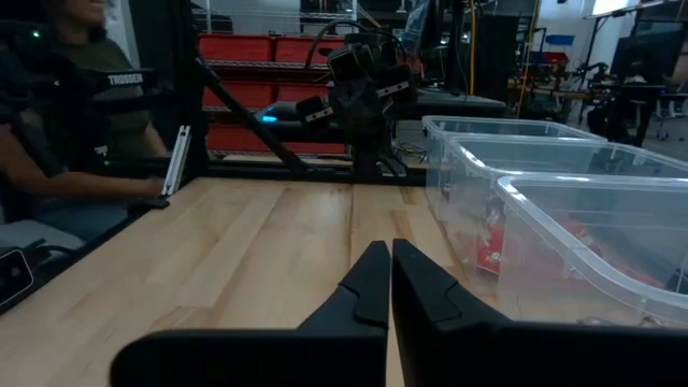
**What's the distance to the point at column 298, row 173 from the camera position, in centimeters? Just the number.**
74.1

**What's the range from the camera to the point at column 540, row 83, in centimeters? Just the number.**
475.4

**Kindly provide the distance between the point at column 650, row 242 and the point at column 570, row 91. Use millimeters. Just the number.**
4896

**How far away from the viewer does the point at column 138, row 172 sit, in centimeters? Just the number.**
75.2

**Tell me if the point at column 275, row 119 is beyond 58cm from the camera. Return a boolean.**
true

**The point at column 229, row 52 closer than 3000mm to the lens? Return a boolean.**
true

